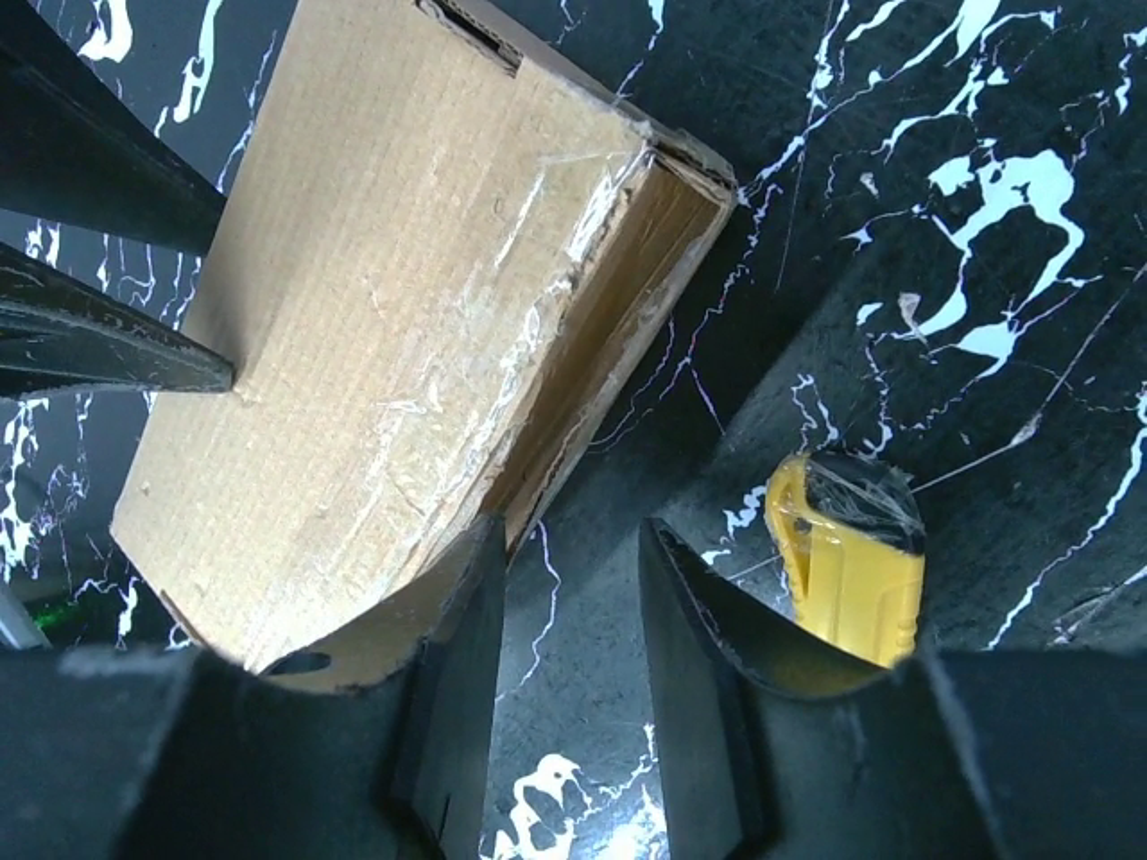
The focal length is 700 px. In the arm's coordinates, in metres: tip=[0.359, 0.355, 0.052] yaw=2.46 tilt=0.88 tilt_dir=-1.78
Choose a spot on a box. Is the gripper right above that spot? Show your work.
Box: at (459, 240)
Going straight down, the gripper lands at: (645, 497)
Gap right in the image ≈ -0.017 m
Gap up in the image ≈ 0.059 m
Image right, in the arm's axes = (cos(yaw), sin(yaw)) = (cos(2.46), sin(2.46)) = (-0.777, 0.630)
Image up, in the arm's axes = (-sin(yaw), cos(yaw)) = (-0.630, -0.777)
Move = gap right × image right + gap up × image up = -0.017 × (-0.777, 0.630) + 0.059 × (-0.630, -0.777) = (-0.024, -0.057) m
New position = tip + move = (0.359, 0.355) + (-0.024, -0.057) = (0.335, 0.298) m
Distance to move = √((-0.024)² + (-0.057)²) = 0.062 m
Lined up (within 0.02 m)? 0.062 ≥ 0.02, so no
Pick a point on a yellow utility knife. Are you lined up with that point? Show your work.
Yellow utility knife: at (843, 518)
Going straight down, the gripper lands at: (645, 497)
Gap right in the image ≈ 0.052 m
Gap up in the image ≈ 0.003 m
Image right, in the arm's axes = (cos(yaw), sin(yaw)) = (cos(2.46), sin(2.46)) = (-0.777, 0.630)
Image up, in the arm's axes = (-sin(yaw), cos(yaw)) = (-0.630, -0.777)
Move = gap right × image right + gap up × image up = 0.052 × (-0.777, 0.630) + 0.003 × (-0.630, -0.777) = (-0.042, 0.030) m
New position = tip + move = (0.359, 0.355) + (-0.042, 0.030) = (0.317, 0.385) m
Distance to move = √((-0.042)² + 0.030²) = 0.052 m
Lined up (within 0.02 m)? 0.052 ≥ 0.02, so no
